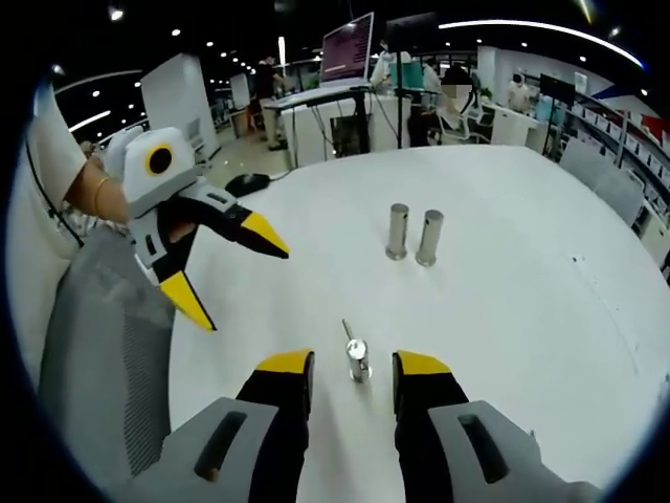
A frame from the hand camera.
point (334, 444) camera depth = 0.126m
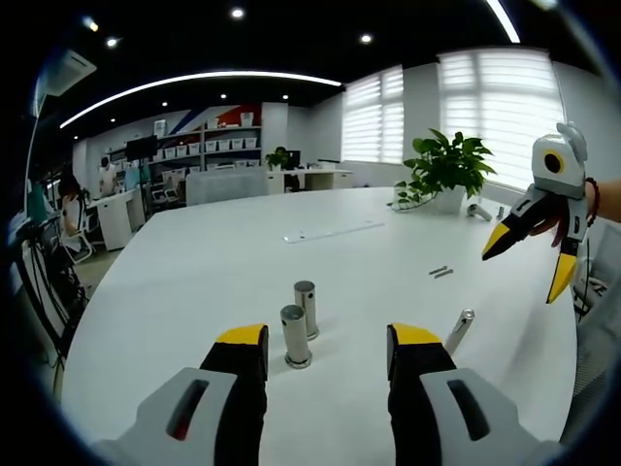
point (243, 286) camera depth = 0.282m
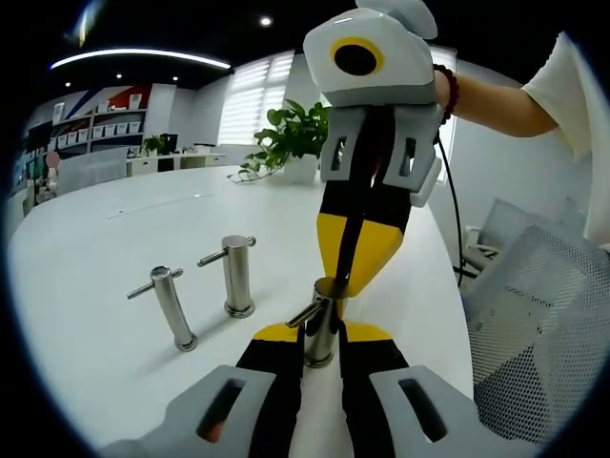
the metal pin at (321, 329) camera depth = 0.108m
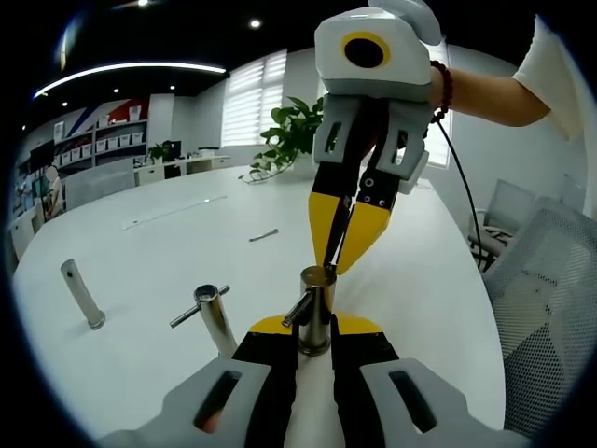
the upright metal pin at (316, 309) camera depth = 0.101m
